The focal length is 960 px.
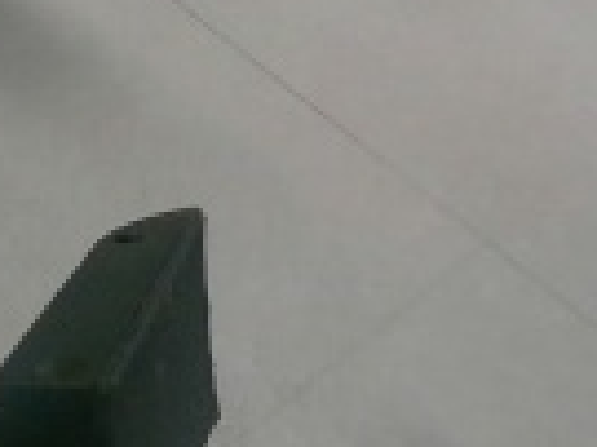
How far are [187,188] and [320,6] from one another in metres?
0.06

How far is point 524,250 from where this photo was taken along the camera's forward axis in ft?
0.57

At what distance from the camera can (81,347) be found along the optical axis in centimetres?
7.6

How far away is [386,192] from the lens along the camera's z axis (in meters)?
0.18

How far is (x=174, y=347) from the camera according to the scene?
0.286ft

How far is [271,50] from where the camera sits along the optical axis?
8.47 inches

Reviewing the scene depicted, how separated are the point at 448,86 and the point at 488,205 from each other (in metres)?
0.03

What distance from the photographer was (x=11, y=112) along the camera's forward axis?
21.1 cm

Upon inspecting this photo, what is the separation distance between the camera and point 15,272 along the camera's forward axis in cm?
18.2

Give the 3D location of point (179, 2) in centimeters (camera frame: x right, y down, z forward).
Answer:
(-2.7, -5.2, 22.9)

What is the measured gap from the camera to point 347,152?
193 millimetres

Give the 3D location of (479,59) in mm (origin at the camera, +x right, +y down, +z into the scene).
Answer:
(40, -35, 206)

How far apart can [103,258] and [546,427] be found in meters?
0.09

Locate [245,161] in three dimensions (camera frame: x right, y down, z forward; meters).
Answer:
(-0.010, -0.012, 0.194)

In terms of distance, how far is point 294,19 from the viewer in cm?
22.1
